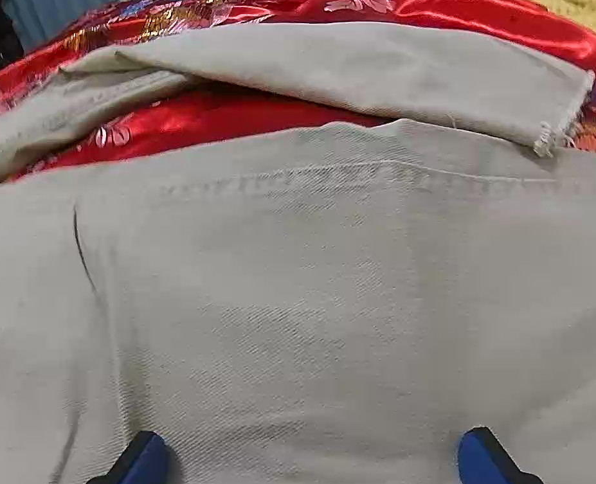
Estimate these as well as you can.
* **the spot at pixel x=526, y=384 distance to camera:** 3.3in.
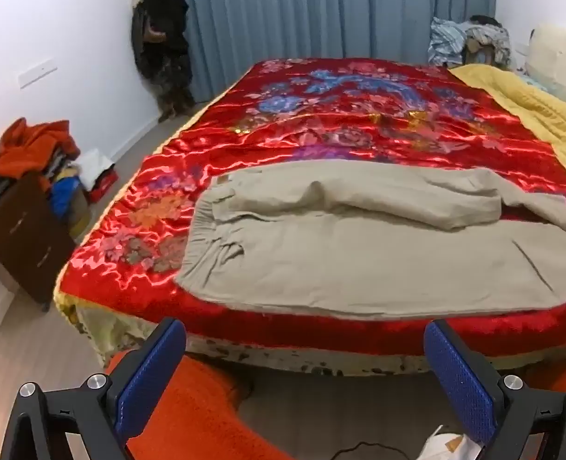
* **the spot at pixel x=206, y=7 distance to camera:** 78.8in.
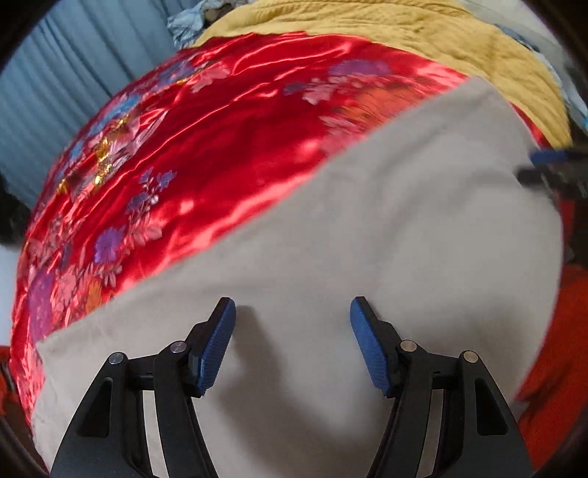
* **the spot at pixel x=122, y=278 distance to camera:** 6.5in.
